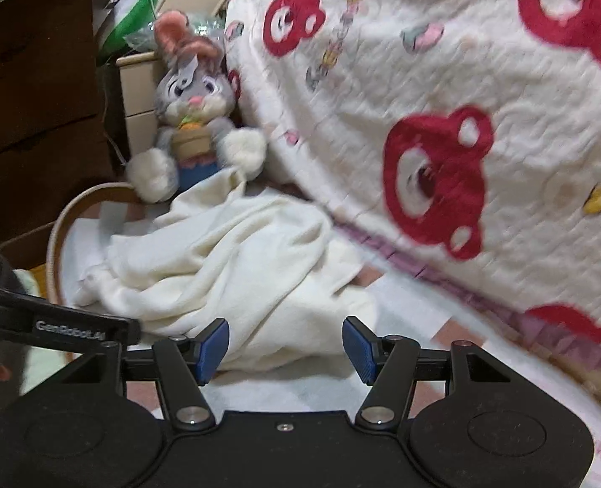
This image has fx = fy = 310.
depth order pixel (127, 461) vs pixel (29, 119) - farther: pixel (29, 119)
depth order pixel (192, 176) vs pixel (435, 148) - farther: pixel (192, 176)
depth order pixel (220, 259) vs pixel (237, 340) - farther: pixel (220, 259)
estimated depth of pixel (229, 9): 31 inches
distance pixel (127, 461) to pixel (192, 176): 28 inches
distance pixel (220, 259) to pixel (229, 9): 35 inches
